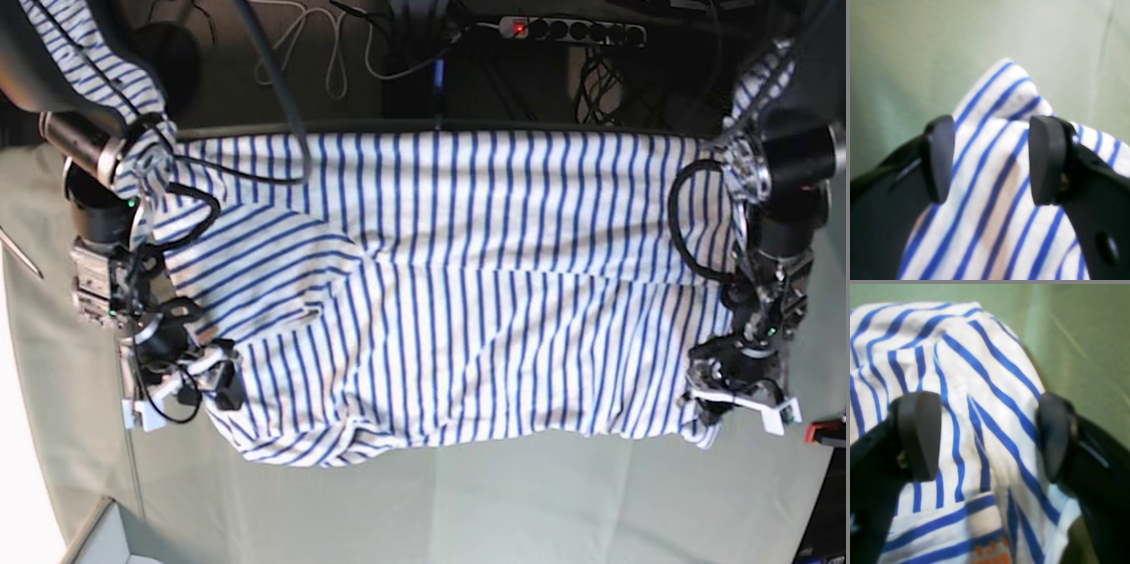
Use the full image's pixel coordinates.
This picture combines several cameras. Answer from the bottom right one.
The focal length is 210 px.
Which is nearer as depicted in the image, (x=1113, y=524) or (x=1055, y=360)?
(x=1113, y=524)

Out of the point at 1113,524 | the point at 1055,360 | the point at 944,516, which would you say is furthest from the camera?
the point at 1055,360

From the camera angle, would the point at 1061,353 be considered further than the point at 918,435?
Yes

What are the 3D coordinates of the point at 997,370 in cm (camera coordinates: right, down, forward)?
(0.5, -3.4, 13.4)

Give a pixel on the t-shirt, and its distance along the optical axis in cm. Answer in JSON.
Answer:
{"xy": [857, 362], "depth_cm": 17.2}

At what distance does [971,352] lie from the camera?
14.0 cm

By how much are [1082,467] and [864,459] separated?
77 mm

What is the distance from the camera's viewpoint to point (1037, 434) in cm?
11.8

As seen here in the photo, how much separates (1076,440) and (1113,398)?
2.88 inches

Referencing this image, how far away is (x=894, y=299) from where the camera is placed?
0.231 m

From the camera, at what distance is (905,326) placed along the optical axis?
0.172m

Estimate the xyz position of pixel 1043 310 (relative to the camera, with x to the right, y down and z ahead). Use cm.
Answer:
(4.3, -9.0, 17.0)

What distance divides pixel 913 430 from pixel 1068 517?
9.5 centimetres

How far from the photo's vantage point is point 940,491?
4.92 inches

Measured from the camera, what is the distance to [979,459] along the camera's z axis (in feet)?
0.395

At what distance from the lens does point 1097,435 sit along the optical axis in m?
0.078

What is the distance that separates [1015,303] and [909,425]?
0.152 metres

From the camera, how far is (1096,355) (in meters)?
0.146
